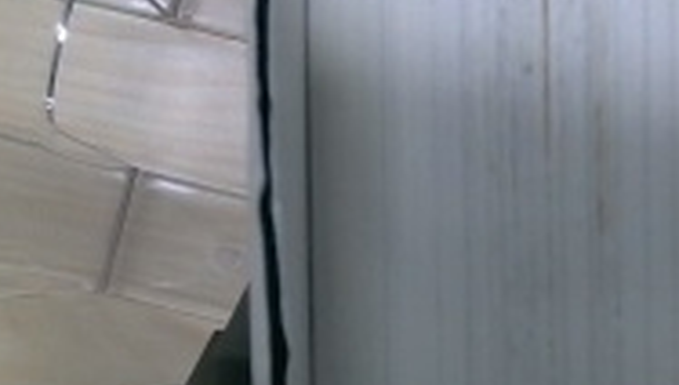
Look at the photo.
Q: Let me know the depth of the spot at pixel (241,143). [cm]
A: Roughly 29.2 centimeters from the viewpoint.
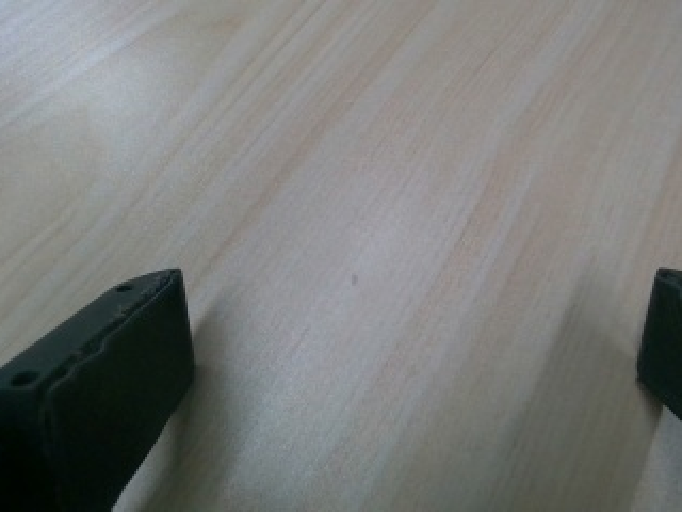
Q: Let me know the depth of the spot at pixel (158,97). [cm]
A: Roughly 13.7 centimeters from the viewpoint.
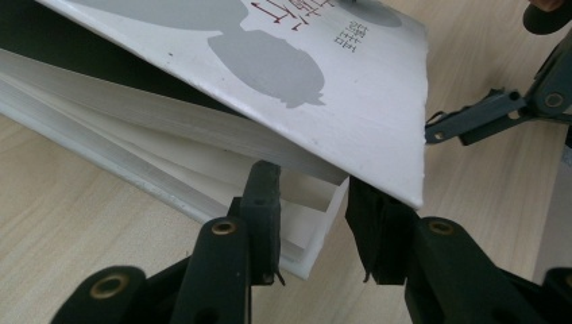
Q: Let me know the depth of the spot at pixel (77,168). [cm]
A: Roughly 14.6 centimeters from the viewpoint.
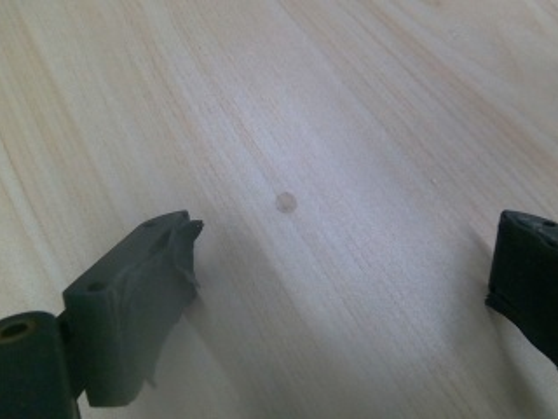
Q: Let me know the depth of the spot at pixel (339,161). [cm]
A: Roughly 11.4 centimeters from the viewpoint.
